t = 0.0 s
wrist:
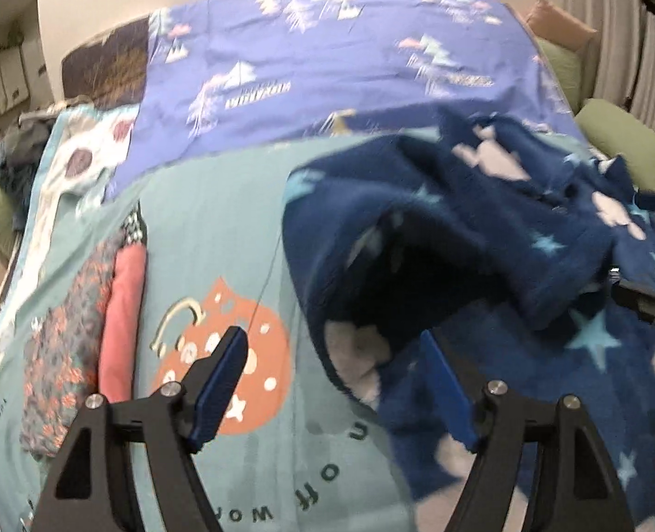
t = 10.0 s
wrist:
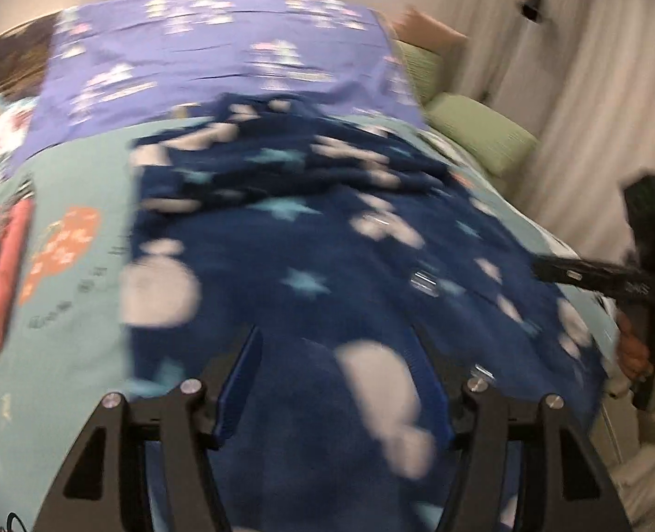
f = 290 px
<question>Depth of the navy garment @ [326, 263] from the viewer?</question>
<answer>21.2 cm</answer>
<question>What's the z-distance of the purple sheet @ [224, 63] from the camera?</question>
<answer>66.4 cm</answer>
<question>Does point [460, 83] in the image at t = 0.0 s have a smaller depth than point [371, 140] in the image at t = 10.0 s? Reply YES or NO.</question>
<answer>NO</answer>
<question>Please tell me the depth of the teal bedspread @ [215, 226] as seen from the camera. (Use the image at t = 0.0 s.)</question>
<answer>28.0 cm</answer>
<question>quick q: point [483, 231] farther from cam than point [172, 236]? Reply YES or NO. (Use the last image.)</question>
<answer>YES</answer>
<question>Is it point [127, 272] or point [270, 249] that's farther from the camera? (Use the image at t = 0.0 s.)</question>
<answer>Point [127, 272]</answer>
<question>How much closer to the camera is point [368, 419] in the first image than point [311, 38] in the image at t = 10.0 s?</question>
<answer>70.8 cm</answer>
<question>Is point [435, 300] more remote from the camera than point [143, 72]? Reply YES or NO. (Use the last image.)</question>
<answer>NO</answer>
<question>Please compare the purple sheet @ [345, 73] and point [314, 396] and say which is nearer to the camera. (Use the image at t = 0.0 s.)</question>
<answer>Point [314, 396]</answer>
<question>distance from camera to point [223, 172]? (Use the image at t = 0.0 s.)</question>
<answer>34.8 cm</answer>
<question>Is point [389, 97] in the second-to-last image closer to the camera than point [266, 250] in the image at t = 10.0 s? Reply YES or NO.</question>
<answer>NO</answer>
